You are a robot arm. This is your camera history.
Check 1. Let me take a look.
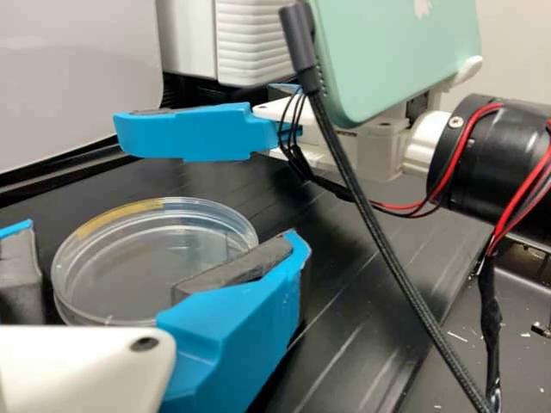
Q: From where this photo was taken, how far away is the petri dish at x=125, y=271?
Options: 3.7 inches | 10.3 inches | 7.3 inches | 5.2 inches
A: 7.3 inches
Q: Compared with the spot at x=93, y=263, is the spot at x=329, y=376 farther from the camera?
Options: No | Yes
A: No
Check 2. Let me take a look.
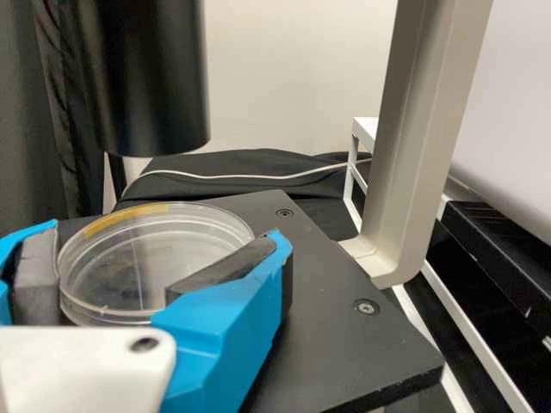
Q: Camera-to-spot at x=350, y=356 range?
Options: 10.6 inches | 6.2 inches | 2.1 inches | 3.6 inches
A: 6.2 inches
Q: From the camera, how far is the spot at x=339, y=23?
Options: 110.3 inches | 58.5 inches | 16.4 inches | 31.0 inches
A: 31.0 inches
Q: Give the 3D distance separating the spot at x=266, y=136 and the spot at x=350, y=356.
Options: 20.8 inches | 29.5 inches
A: 29.5 inches
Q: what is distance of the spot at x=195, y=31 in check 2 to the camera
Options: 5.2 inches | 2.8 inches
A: 5.2 inches
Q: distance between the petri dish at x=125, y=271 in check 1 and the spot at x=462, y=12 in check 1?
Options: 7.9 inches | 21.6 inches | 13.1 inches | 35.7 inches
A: 7.9 inches
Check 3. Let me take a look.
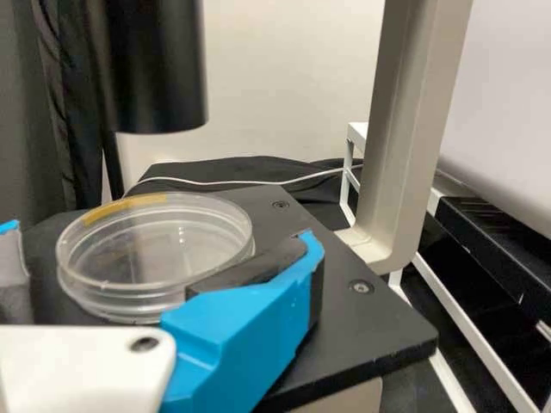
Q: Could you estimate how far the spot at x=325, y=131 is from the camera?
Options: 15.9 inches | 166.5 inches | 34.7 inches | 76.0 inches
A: 34.7 inches
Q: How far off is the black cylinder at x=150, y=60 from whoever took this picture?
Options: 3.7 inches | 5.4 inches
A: 5.4 inches
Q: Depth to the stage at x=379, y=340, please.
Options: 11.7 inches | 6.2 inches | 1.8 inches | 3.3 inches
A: 6.2 inches
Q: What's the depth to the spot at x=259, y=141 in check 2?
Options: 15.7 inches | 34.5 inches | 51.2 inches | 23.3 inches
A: 34.5 inches
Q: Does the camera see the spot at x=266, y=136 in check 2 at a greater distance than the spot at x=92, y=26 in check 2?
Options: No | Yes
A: Yes
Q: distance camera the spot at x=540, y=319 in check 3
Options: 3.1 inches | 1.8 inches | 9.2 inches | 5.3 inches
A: 9.2 inches
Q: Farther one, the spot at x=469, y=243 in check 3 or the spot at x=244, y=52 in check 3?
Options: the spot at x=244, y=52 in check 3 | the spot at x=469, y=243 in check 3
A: the spot at x=244, y=52 in check 3
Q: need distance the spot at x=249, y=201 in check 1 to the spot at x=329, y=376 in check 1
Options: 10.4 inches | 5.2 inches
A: 5.2 inches
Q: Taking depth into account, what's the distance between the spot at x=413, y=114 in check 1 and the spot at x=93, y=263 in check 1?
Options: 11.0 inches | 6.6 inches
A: 6.6 inches
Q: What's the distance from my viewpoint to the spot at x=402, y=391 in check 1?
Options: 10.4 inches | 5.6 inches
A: 5.6 inches
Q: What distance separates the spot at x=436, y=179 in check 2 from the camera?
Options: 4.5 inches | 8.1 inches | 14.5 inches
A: 8.1 inches
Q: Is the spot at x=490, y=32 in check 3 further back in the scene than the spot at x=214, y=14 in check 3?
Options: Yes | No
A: No
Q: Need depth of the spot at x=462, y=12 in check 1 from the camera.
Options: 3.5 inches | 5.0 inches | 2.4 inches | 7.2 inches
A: 7.2 inches
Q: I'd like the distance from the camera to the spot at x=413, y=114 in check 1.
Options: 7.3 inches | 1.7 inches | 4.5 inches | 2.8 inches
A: 7.3 inches
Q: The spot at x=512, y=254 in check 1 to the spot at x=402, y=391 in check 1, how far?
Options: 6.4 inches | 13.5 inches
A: 13.5 inches
